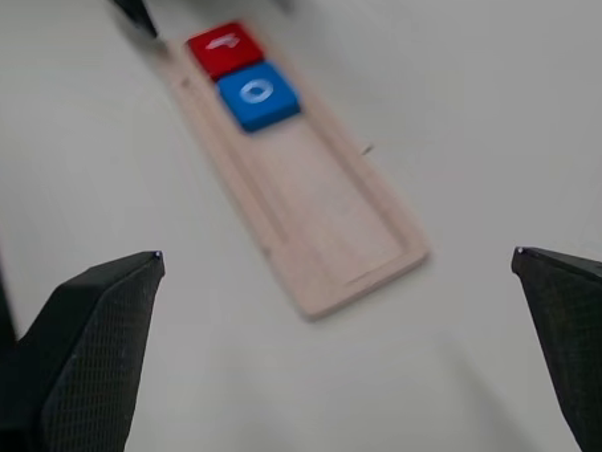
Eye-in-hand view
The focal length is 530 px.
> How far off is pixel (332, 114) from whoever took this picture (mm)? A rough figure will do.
254 mm
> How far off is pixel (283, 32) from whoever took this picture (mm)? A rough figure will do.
278 mm
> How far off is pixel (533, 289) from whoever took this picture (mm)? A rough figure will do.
100 mm
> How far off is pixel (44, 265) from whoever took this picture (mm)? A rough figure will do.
211 mm
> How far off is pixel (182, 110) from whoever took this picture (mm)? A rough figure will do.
250 mm
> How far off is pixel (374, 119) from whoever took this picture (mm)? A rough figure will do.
253 mm
